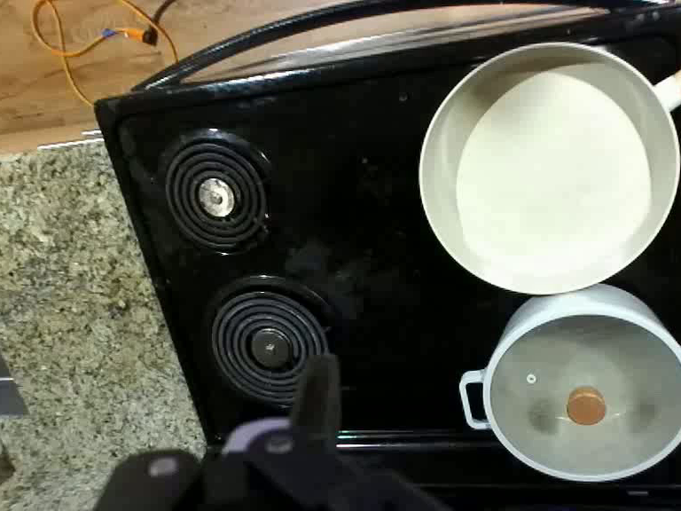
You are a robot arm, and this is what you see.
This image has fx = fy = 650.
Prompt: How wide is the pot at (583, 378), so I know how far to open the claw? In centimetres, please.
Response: 25.9

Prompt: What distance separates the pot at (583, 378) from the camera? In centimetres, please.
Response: 81.2

